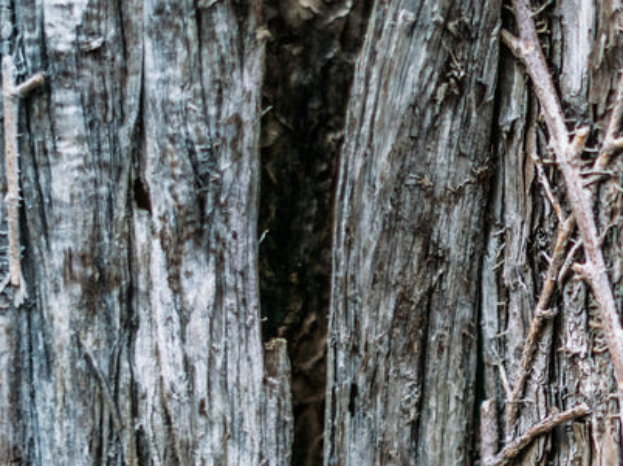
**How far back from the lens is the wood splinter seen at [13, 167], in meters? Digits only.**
0.333

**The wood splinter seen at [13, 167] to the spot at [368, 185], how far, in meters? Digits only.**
0.094

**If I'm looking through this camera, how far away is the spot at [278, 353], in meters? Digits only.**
0.338

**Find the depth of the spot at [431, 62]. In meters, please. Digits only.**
0.334

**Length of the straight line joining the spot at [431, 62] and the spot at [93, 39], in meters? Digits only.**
0.089

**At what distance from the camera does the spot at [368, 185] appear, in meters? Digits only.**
0.335

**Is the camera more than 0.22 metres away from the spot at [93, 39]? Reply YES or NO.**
YES

